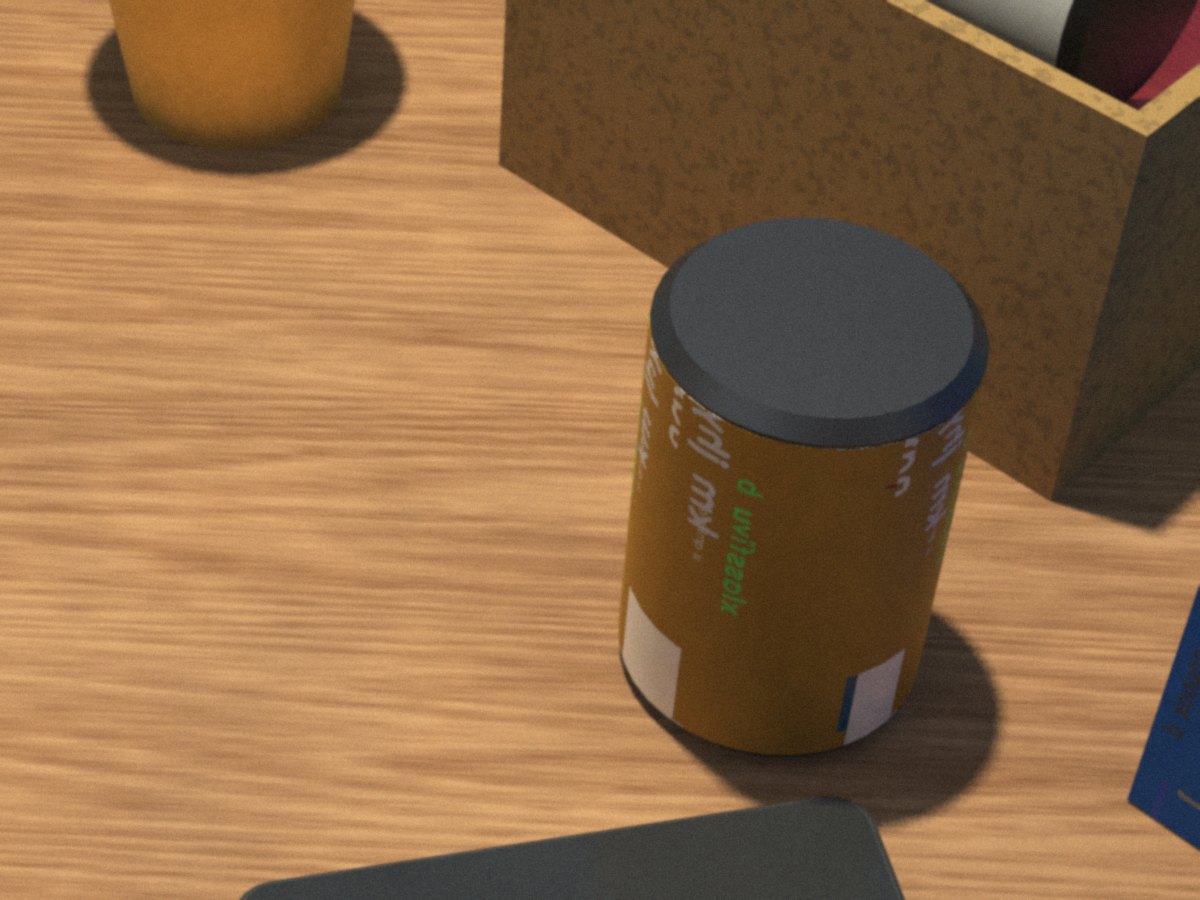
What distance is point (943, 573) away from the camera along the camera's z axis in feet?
2.10

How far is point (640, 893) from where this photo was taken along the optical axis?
554mm

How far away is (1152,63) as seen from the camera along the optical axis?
0.70m

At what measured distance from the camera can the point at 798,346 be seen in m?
0.53

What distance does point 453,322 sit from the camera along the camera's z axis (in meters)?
0.70

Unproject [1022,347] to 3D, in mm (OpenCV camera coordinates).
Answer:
(108, -26, 641)

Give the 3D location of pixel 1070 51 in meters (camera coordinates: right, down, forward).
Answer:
(0.123, -0.104, 0.658)

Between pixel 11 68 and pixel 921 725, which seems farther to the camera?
pixel 11 68

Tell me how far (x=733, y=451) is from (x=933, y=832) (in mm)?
115

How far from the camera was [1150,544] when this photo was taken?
65.4 centimetres

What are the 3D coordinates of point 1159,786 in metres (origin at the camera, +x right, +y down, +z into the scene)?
(0.130, 0.078, 0.581)

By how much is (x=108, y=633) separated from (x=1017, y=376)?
239 mm

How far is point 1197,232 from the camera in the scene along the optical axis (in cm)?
64.3

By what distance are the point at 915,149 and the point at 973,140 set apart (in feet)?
0.06

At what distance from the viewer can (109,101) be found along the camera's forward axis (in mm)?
762

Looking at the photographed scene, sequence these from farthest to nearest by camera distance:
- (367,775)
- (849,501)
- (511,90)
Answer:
(511,90) > (367,775) > (849,501)

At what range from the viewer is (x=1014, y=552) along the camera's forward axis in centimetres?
64.8

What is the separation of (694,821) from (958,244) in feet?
0.55

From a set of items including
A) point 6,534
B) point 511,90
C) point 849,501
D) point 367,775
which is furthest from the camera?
point 511,90

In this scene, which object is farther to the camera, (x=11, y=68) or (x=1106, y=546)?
(x=11, y=68)

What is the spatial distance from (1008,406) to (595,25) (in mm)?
155

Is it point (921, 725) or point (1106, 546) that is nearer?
point (921, 725)

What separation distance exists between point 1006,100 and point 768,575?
0.14m
